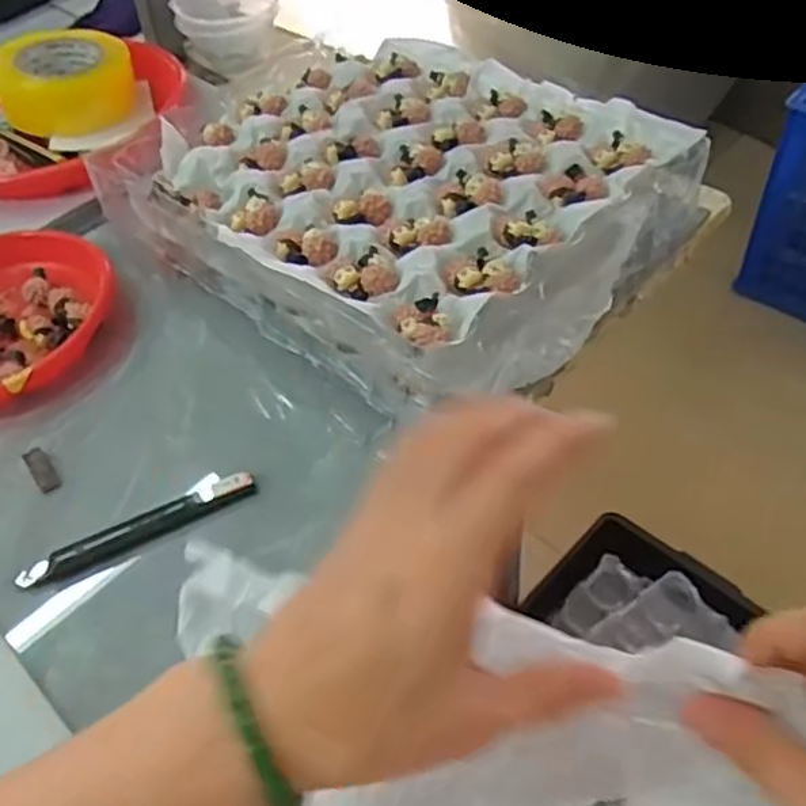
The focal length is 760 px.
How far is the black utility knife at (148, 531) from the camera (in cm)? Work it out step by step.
Opposite edges: (15, 586), (253, 475)
Physical size across the line of sight ~ 15.1 cm
Apparent size = sqrt((253 - 15)**2 + (586 - 475)**2) = 263 px
Depth = focal length * physical size / apparent size = 760 * 15.1 / 263 = 43.6 cm
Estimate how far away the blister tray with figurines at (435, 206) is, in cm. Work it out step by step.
Opposite edges: (111, 149), (626, 305)
Physical size across the line of sight ~ 37.2 cm
Apparent size = sqrt((626 - 111)**2 + (305 - 149)**2) = 538 px
Depth = focal length * physical size / apparent size = 760 * 37.2 / 538 = 52.6 cm
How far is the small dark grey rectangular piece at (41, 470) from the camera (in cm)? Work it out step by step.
Opposite edges: (31, 448), (54, 491)
Physical size across the line of sight ~ 3.0 cm
Apparent size = sqrt((54 - 31)**2 + (491 - 448)**2) = 49 px
Depth = focal length * physical size / apparent size = 760 * 3.0 / 49 = 46.5 cm
